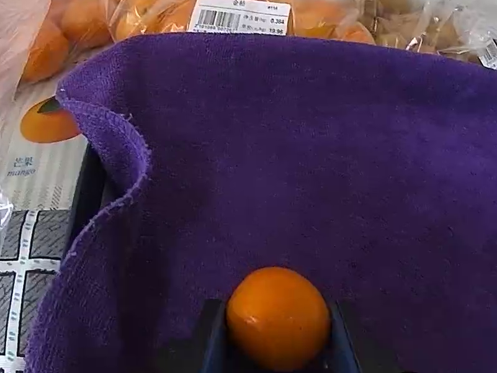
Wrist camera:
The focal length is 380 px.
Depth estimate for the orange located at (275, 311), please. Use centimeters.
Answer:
about 10.4 centimeters
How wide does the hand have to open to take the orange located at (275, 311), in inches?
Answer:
about 1.2 inches
